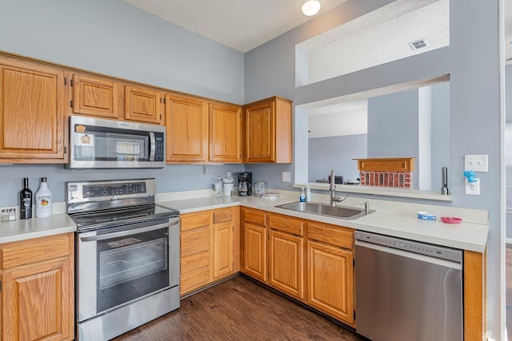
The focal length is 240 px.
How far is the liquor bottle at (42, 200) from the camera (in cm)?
196.9
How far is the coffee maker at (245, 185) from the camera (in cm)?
334.3
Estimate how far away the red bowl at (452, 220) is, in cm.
176.1
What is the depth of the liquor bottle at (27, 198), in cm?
191.4
